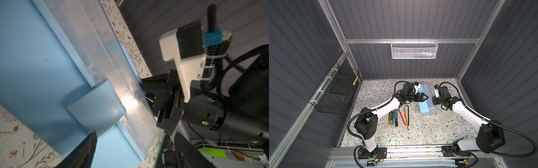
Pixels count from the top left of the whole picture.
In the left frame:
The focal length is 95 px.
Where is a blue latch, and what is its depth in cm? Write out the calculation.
Pixel: (96, 110)
Opposite edges: (87, 93), (109, 127)
Span in the image = √((109 − 87)² + (127 − 93)²) = 40 px
Real span ≈ 4.4 cm
Depth = focal length × real span ÷ span in the image = 95 × 4.4 ÷ 40 = 10.5 cm
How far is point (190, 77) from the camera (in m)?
0.131
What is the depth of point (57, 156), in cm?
19.8
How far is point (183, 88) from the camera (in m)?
0.132
